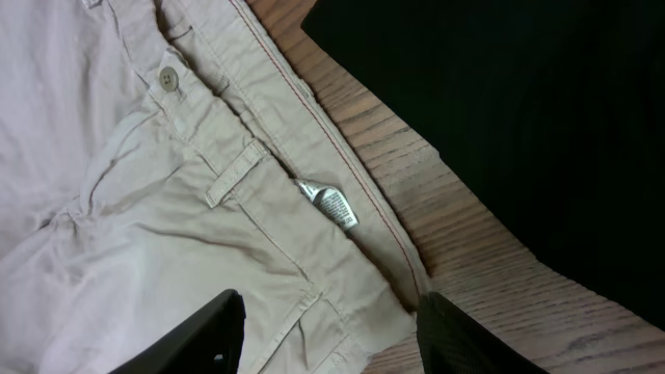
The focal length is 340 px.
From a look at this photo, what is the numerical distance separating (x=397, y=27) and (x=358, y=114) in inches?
1.98

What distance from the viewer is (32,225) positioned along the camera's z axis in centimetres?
32.4

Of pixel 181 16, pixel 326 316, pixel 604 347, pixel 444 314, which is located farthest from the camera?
pixel 181 16

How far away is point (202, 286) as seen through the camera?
9.78 inches

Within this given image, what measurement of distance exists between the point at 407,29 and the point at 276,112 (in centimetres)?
9.0

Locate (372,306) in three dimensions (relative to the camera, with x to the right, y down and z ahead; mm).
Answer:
(25, 72, 199)

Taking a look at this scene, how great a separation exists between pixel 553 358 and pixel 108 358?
346 mm

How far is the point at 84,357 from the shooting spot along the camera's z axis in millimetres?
313

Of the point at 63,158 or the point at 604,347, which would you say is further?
the point at 63,158

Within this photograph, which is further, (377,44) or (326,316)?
(326,316)

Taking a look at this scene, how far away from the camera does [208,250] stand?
0.242 m

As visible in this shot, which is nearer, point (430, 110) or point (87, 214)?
point (430, 110)

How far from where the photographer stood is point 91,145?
276 mm

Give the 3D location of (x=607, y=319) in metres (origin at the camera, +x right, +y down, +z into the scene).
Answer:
(0.136, 0.066, 0.163)

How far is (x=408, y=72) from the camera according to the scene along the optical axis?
0.581 ft

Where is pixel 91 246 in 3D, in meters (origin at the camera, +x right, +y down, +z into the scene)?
(-0.204, 0.053, 0.287)

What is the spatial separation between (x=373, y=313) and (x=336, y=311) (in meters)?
0.025

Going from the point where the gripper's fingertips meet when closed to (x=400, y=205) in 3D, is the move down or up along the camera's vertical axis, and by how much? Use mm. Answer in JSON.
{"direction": "up", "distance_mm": 24}

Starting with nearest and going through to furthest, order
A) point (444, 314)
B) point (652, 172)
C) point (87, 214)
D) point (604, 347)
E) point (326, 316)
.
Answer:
point (444, 314) < point (652, 172) < point (604, 347) < point (326, 316) < point (87, 214)

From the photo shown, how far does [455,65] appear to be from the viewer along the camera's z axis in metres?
0.165

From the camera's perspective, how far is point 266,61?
212 mm

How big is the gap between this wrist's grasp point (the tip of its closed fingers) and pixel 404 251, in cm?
10.9

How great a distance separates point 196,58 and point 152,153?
0.255 feet

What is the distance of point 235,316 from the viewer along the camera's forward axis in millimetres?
90

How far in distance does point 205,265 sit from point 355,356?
123 millimetres

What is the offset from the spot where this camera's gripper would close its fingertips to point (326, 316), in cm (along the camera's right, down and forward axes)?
(-0.1, 4.8, 11.9)

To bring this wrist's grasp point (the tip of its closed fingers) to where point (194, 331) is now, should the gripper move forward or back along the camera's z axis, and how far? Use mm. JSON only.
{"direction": "back", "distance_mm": 28}
